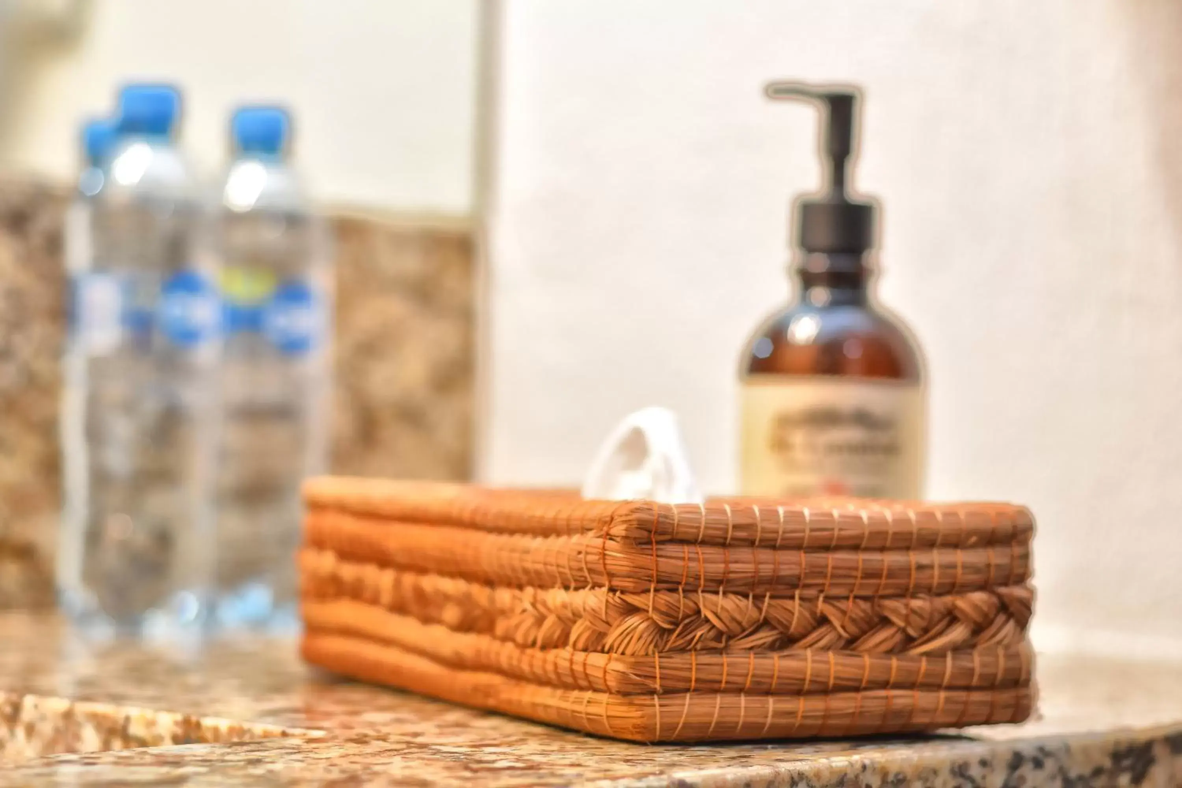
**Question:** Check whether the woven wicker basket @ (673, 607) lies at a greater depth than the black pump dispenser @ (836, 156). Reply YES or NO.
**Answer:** NO

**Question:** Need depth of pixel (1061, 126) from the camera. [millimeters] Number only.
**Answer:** 1045

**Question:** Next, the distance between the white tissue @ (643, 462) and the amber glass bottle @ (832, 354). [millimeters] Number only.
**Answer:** 116

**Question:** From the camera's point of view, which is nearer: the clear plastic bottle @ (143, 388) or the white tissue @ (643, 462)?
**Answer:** white tissue

